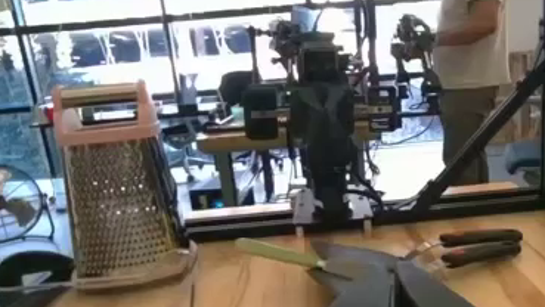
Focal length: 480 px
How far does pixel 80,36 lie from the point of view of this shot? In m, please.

4.512

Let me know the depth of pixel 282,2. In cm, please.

436.2

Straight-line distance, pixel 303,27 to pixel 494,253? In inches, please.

16.7

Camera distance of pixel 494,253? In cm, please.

55.4

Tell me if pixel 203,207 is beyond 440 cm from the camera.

no

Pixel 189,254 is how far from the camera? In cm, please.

66.1

